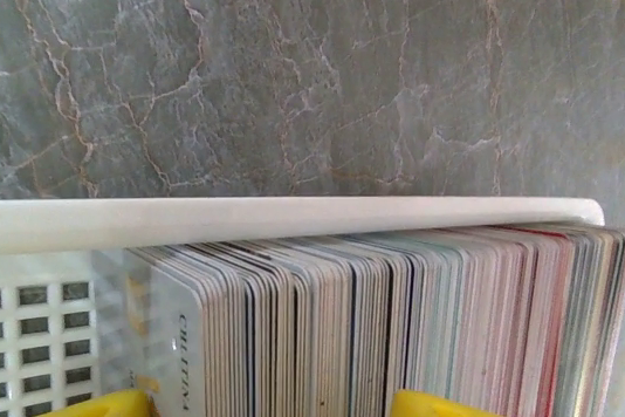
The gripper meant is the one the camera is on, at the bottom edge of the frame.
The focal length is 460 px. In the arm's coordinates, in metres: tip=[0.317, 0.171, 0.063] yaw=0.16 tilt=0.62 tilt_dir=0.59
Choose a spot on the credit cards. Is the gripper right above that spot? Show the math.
Credit cards: at (359, 349)
Going straight down, the gripper lands at: (272, 412)
Error right in the picture ≈ 0.014 m
Error up in the picture ≈ 0.013 m
Picture right, in the arm's axes = (cos(yaw), sin(yaw)) = (cos(0.16), sin(0.16)) = (0.987, 0.159)
Picture up, in the arm's axes = (-sin(yaw), cos(yaw)) = (-0.159, 0.987)
Move = error right · picture right + error up · picture up = 0.014 · (0.987, 0.159) + 0.013 · (-0.159, 0.987) = (0.012, 0.015) m
New position = tip + move = (0.317, 0.171) + (0.012, 0.015) = (0.329, 0.186) m
Distance to move = √(0.012² + 0.015²) = 0.019 m
Lined up (within 0.02 m)? 0.019 < 0.02, so yes
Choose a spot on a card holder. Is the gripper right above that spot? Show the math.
Card holder: at (242, 214)
Going straight down, the gripper lands at: (272, 412)
Error right in the picture ≈ -0.003 m
Error up in the picture ≈ 0.040 m
Picture right, in the arm's axes = (cos(yaw), sin(yaw)) = (cos(0.16), sin(0.16)) = (0.987, 0.159)
Picture up, in the arm's axes = (-sin(yaw), cos(yaw)) = (-0.159, 0.987)
Move = error right · picture right + error up · picture up = -0.003 · (0.987, 0.159) + 0.040 · (-0.159, 0.987) = (-0.009, 0.039) m
New position = tip + move = (0.317, 0.171) + (-0.009, 0.039) = (0.308, 0.210) m
Distance to move = √((-0.009)² + 0.039²) = 0.040 m
Lined up (within 0.02 m)? 0.040 ≥ 0.02, so no
